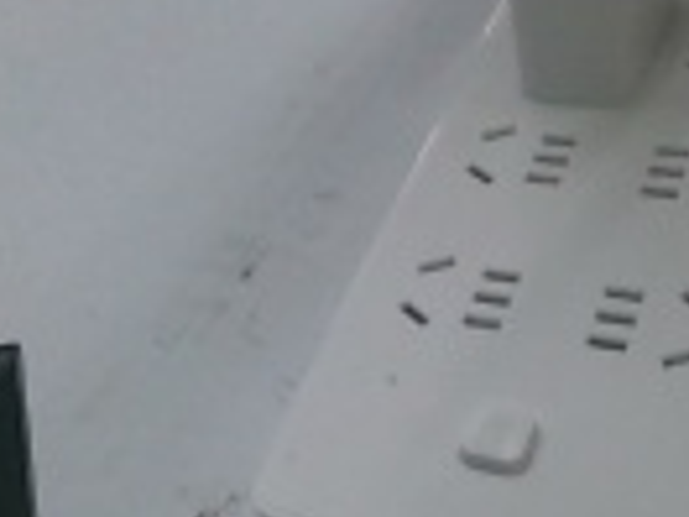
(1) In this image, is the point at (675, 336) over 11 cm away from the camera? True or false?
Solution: true
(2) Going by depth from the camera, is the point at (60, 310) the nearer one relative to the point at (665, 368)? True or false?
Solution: false
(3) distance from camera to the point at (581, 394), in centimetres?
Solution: It's 20.9 cm away.
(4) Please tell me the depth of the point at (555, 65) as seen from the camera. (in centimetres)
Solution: 26.2 cm.
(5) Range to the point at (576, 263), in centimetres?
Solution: Roughly 23.2 cm.
